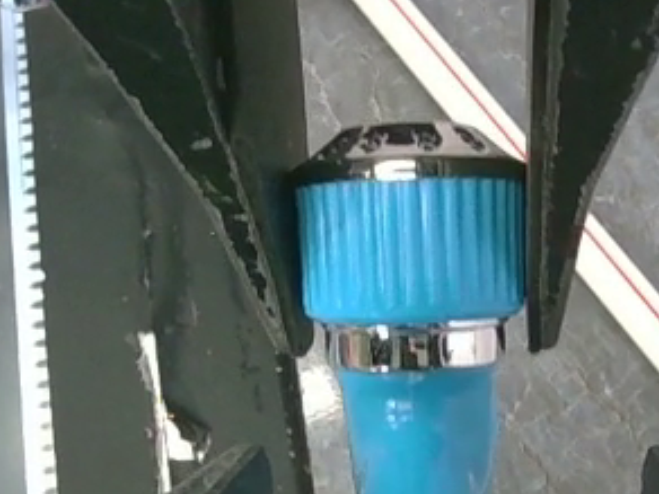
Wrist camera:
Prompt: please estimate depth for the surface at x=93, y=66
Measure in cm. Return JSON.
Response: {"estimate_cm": 53.4}

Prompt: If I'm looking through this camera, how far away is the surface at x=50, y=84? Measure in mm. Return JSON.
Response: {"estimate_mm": 532}

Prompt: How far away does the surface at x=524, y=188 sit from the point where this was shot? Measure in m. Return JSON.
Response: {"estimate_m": 0.133}

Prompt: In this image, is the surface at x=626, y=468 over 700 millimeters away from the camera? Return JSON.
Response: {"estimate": false}

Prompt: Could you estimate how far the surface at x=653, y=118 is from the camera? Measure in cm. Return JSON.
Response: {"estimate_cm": 49.1}

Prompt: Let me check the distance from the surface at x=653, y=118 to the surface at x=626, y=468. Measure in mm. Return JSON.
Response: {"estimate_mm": 203}

